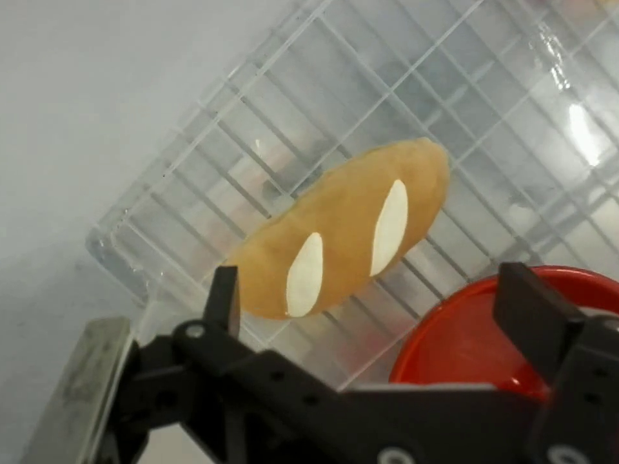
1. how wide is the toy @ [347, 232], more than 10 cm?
No
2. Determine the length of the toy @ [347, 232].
13.7 cm
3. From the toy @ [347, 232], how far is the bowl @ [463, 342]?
11.9 cm
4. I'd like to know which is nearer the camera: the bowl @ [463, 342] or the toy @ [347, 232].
The toy
